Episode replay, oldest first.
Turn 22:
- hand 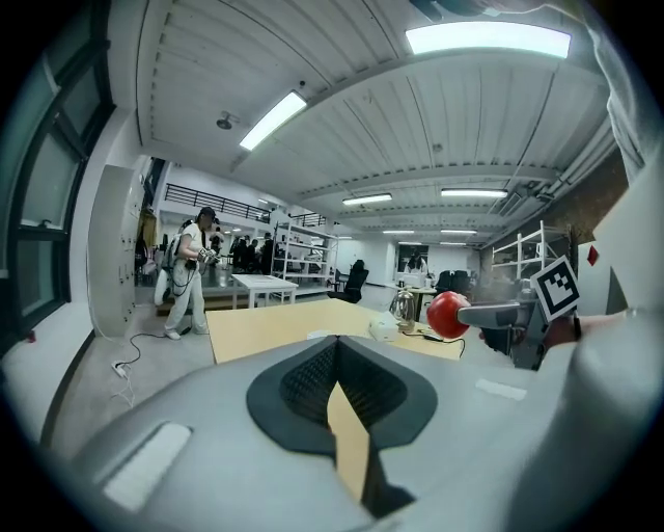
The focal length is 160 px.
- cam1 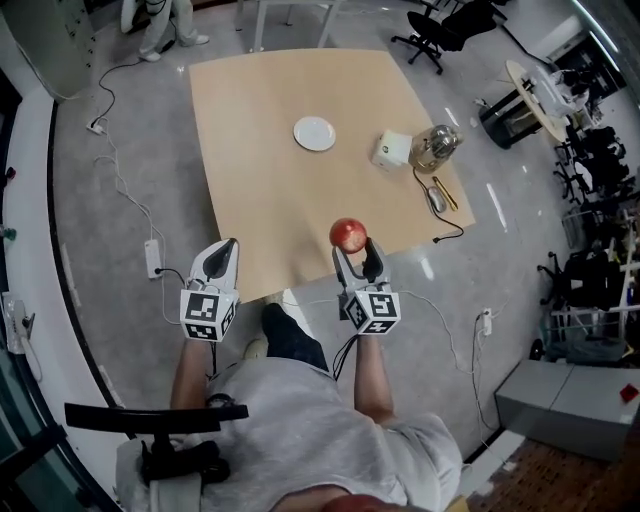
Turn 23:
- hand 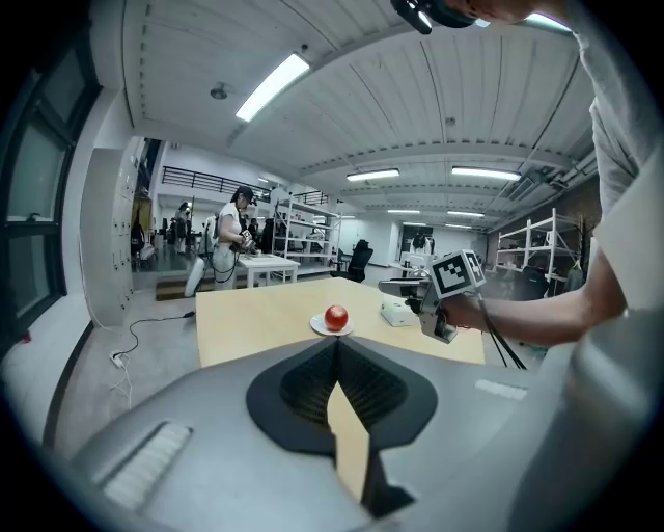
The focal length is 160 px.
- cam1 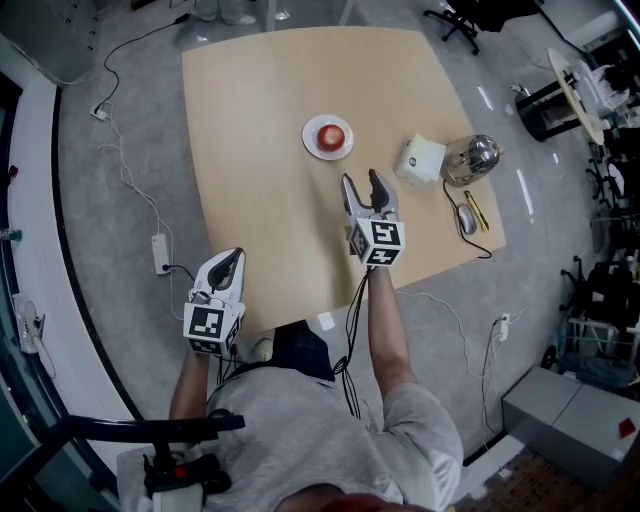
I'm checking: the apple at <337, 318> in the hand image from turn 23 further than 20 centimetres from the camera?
yes
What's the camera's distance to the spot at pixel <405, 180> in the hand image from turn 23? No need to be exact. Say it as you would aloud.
three hundred fifty-nine centimetres
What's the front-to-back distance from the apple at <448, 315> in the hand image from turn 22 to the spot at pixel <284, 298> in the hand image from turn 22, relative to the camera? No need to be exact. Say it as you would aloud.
three hundred forty-two centimetres
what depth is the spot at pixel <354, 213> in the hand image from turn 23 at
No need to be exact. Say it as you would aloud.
five hundred forty-eight centimetres
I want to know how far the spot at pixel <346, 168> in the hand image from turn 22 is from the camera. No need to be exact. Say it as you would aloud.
two hundred seventy-two centimetres
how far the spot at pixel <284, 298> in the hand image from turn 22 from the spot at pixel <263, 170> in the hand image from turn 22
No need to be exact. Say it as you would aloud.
two hundred ninety-four centimetres
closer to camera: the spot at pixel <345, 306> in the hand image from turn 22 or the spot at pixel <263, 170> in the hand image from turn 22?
the spot at pixel <345, 306> in the hand image from turn 22
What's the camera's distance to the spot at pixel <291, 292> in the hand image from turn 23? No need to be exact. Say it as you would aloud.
eighty centimetres
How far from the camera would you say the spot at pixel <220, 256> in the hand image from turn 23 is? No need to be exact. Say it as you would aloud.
one hundred thirty-four centimetres
